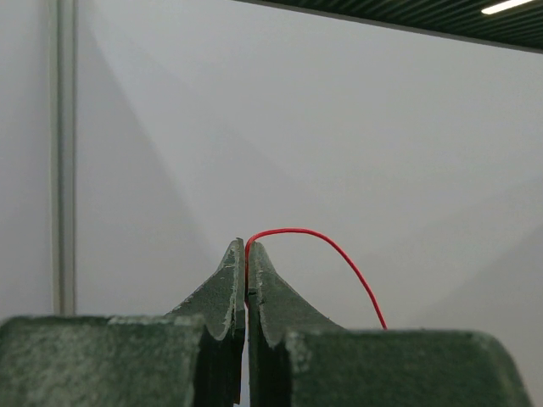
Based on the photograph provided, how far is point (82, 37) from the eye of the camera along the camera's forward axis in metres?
0.516

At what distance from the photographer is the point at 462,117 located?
2.164 feet

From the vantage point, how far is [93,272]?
2.035 feet

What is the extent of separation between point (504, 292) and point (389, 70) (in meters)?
0.523

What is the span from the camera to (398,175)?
0.668 metres

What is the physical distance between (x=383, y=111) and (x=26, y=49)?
55.6cm

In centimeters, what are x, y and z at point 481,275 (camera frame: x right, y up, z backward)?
(42.3, -14.5, -76.0)

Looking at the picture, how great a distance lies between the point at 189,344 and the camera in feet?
0.108

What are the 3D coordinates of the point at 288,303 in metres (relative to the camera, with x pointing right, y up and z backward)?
(0.004, -0.024, -0.086)

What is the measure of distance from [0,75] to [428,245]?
30.25 inches

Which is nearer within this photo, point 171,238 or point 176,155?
point 176,155

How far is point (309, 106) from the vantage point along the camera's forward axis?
23.81 inches

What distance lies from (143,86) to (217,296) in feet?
1.759

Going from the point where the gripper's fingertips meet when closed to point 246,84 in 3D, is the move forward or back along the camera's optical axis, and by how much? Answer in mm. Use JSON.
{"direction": "forward", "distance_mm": 429}

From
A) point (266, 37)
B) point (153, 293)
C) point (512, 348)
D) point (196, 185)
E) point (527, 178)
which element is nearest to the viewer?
point (266, 37)

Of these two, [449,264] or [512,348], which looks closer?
[449,264]

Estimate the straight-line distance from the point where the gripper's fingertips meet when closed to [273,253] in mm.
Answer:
525

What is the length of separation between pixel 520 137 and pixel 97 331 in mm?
818

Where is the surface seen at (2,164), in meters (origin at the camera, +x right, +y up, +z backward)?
(-0.410, 0.059, -0.530)

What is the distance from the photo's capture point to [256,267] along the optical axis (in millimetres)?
112

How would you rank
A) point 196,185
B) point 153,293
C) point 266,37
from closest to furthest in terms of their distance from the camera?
1. point 266,37
2. point 196,185
3. point 153,293

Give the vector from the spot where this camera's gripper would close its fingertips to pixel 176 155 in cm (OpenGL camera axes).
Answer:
(-14.5, 9.7, -44.0)

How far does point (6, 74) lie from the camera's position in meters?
0.498

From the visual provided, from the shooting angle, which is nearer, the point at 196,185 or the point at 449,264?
the point at 196,185

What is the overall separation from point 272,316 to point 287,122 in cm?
55.3

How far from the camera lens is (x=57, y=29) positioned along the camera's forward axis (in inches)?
19.90

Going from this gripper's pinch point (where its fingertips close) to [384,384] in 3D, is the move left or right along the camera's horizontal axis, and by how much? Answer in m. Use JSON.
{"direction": "right", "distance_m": 0.020}
